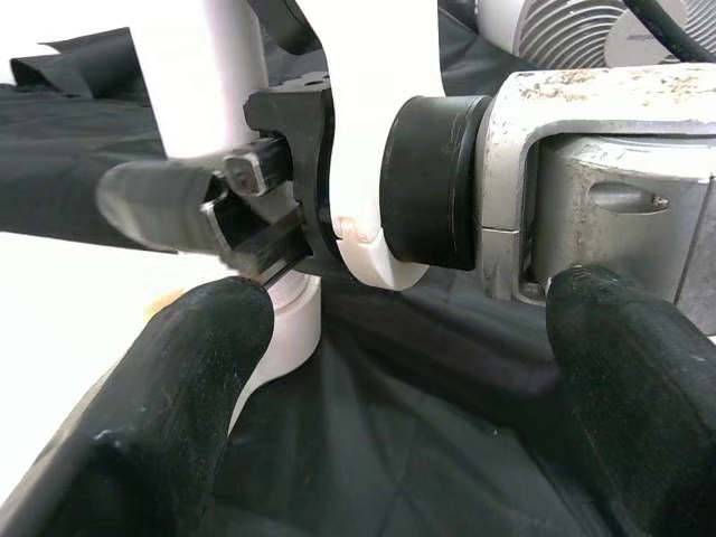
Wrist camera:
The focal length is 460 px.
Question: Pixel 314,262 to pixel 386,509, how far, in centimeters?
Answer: 8.8 cm or so.

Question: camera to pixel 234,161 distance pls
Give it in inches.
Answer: Looks like 4.0 in.

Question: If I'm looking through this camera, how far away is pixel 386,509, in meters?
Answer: Close to 0.149 m.

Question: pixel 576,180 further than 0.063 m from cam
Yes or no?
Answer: yes

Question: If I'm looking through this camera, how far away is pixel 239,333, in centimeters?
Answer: About 8.4 cm.

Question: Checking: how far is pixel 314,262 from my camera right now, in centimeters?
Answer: The depth is 12.1 cm.

